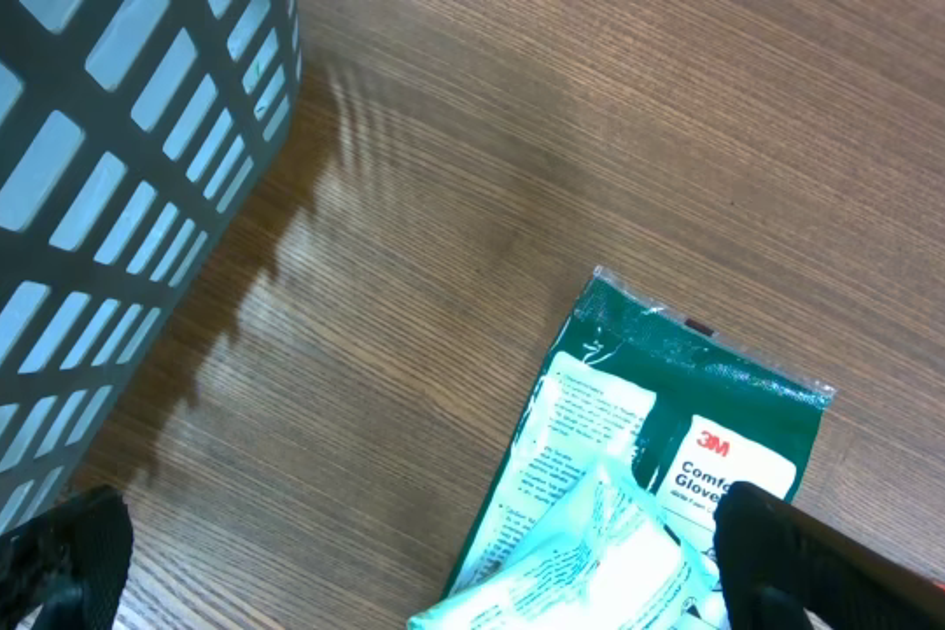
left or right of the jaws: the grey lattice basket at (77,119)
Left
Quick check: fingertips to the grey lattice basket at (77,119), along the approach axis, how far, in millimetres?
About 55 mm
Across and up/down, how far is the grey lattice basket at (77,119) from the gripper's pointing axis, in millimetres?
74 mm left, 57 mm up
